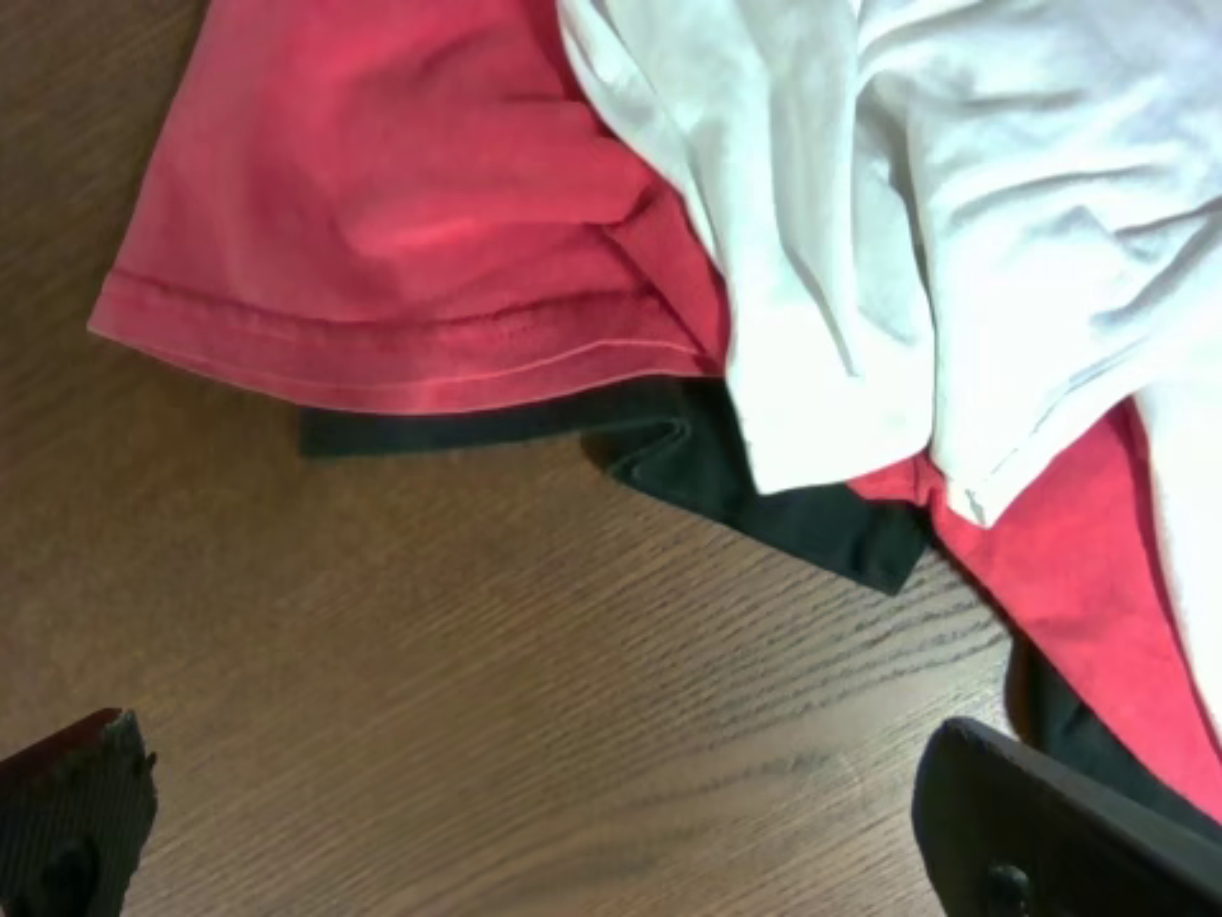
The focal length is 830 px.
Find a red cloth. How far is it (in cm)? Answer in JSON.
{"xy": [413, 250], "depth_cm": 19.6}
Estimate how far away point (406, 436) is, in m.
0.20
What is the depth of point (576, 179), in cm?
18.4
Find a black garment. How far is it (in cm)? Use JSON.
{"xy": [660, 424], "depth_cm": 19.5}
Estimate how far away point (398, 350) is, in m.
0.20
